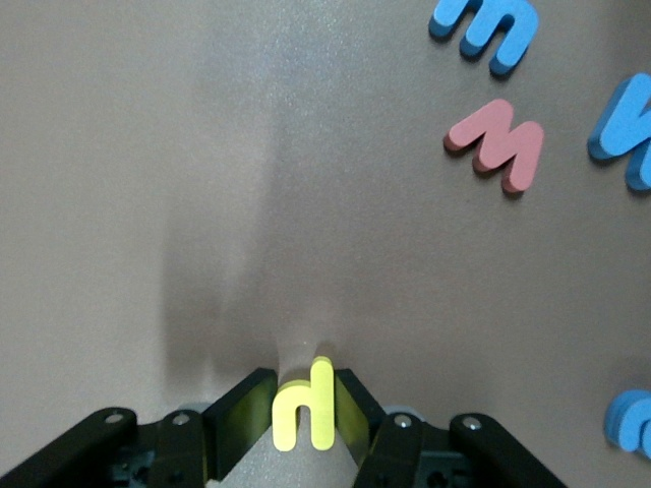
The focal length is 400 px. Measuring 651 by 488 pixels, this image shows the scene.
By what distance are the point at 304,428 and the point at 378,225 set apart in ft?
0.277

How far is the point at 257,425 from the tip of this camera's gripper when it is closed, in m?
0.033

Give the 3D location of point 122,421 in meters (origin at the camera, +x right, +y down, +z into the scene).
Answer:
(-0.054, 0.046, 0.103)

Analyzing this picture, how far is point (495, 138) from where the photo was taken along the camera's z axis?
14.5 cm

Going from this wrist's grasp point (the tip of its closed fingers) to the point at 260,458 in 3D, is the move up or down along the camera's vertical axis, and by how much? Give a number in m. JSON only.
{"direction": "down", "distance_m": 0.020}

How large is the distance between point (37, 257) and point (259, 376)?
0.098 meters

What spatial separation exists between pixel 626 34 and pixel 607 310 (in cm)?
10.7

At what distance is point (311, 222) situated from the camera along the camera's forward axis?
15.2 cm

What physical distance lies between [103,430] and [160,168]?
0.306ft

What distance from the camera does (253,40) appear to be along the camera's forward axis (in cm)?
15.0

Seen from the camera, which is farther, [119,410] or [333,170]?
[333,170]

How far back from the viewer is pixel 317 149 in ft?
0.496

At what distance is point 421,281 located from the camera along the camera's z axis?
15.3 centimetres

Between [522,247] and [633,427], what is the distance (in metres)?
0.078

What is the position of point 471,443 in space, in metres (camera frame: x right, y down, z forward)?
(0.036, 0.049, 0.098)

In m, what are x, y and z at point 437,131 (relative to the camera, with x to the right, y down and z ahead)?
(0.042, -0.045, 0.152)

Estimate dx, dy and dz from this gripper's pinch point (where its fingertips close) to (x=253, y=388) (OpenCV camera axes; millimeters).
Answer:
(-15, -14, -30)

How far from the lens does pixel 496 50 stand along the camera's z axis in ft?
0.485

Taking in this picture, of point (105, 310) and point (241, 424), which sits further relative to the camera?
point (105, 310)

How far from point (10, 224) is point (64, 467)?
0.354 feet

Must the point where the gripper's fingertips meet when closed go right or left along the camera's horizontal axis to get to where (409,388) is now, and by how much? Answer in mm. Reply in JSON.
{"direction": "right", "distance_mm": 42}

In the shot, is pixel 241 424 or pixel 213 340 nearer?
pixel 241 424

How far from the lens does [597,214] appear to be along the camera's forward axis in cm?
15.3

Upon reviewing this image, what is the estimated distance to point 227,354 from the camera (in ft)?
0.500

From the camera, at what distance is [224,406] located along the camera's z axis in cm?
12.0
